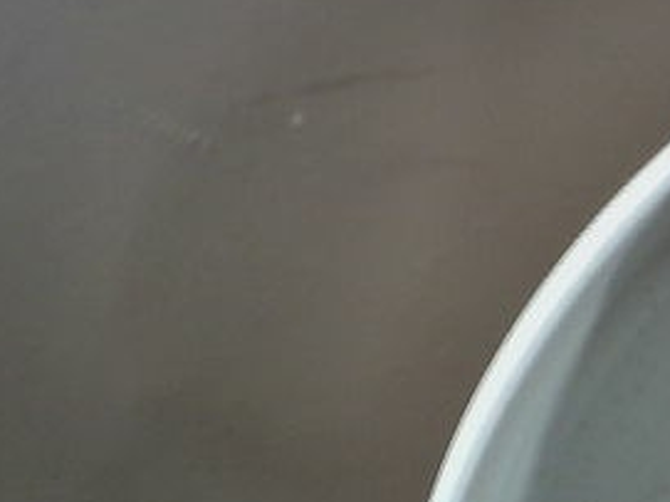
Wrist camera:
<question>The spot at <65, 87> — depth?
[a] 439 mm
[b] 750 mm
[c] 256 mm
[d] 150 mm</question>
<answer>[d]</answer>
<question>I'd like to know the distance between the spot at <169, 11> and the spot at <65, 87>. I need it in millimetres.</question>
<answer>17 mm.</answer>
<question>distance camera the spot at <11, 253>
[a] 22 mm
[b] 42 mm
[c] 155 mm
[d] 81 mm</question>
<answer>[c]</answer>
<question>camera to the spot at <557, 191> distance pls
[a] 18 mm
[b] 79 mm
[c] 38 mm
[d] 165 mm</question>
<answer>[d]</answer>
